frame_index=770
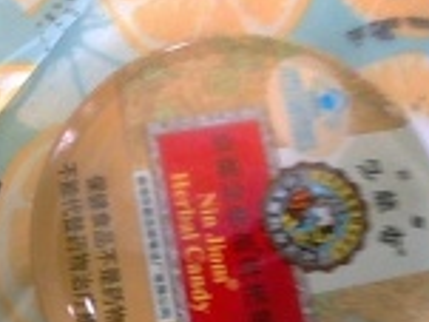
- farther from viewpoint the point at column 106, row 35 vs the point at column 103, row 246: The point at column 106, row 35.
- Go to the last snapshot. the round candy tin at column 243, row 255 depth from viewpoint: 100 mm.
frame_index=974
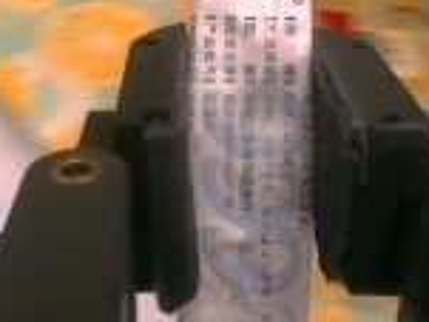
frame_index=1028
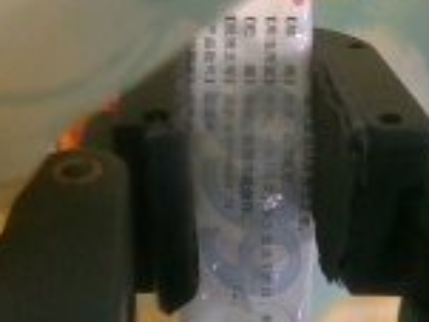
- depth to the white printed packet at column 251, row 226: 100 mm.
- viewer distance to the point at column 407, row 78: 189 mm.
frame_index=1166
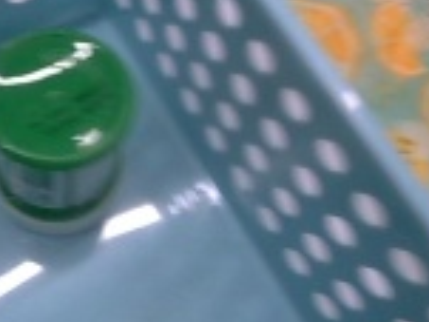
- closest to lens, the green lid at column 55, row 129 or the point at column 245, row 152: The green lid at column 55, row 129.
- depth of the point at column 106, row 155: 153 mm.
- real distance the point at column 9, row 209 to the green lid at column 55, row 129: 45 mm.
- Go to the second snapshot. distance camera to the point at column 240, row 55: 99 mm.
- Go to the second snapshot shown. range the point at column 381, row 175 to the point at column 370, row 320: 184 mm.
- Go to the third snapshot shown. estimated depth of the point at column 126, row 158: 86 mm.
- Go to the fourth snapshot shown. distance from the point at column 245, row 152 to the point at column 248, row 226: 30 mm.
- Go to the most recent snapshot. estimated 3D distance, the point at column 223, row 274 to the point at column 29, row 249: 61 mm.
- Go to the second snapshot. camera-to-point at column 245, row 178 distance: 99 mm.
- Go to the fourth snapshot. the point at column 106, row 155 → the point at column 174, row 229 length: 57 mm.
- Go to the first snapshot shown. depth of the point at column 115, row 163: 102 mm.
